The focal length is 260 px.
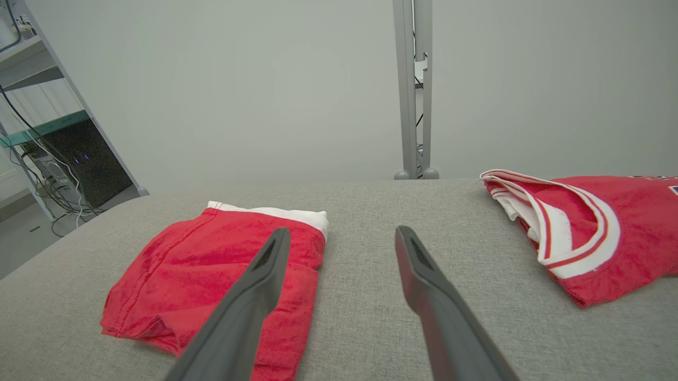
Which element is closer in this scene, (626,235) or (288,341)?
(288,341)

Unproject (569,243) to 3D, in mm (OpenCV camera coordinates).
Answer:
(176, 40, 193)

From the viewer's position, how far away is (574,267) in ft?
0.593

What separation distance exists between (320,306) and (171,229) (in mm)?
159

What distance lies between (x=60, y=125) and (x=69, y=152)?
0.406 feet

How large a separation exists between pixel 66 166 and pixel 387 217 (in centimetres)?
155.9

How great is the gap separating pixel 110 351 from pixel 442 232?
0.319 m

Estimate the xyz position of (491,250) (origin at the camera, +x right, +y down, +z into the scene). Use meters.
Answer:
(0.138, 0.054, 0.233)

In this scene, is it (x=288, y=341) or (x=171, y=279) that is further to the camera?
(x=171, y=279)

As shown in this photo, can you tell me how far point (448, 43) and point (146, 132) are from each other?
34.76 inches

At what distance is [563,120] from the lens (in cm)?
52.9

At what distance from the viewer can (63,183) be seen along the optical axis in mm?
1190

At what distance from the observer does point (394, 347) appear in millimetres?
175

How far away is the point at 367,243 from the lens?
26.9 centimetres

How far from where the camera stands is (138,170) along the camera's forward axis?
917 millimetres

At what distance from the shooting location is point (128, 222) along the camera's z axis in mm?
438

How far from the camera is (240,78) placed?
648 mm

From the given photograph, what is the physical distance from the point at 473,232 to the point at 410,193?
11.0 centimetres

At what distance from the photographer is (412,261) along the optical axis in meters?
0.086

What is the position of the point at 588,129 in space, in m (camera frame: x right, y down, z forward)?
(0.523, -0.127, 0.524)

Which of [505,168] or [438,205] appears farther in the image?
[505,168]

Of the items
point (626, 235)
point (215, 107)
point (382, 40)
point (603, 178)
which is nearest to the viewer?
point (626, 235)

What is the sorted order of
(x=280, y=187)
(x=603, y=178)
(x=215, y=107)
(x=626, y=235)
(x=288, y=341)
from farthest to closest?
1. (x=215, y=107)
2. (x=280, y=187)
3. (x=603, y=178)
4. (x=626, y=235)
5. (x=288, y=341)
